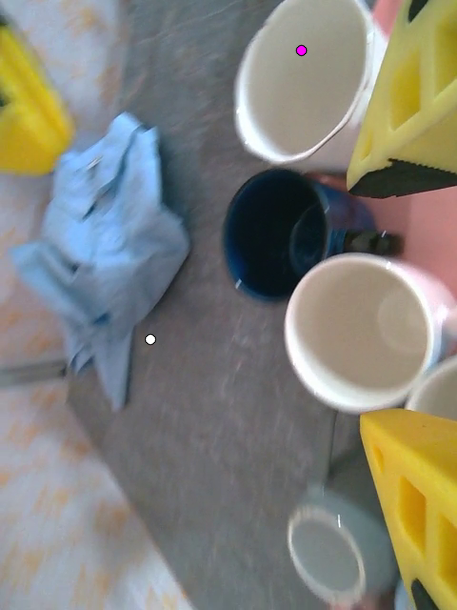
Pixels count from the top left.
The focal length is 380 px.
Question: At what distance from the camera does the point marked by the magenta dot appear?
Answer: 21.1 centimeters

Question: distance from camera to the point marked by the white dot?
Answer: 51.5 centimeters

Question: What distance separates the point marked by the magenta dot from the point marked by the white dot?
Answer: 38.7 centimeters

